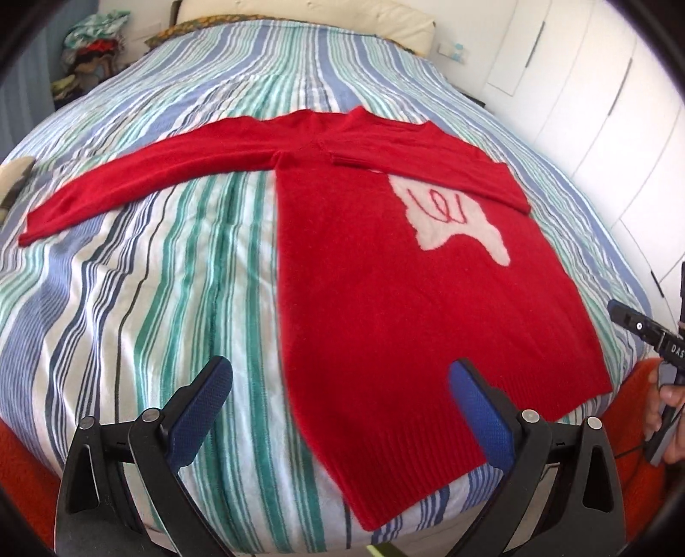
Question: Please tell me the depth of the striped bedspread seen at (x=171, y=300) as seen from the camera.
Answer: about 5.8 inches

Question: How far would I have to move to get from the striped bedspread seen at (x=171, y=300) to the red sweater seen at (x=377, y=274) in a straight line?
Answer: about 5.6 inches

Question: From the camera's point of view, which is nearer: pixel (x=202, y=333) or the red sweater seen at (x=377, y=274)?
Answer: pixel (x=202, y=333)

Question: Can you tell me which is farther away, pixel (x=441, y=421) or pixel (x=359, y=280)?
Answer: pixel (x=359, y=280)

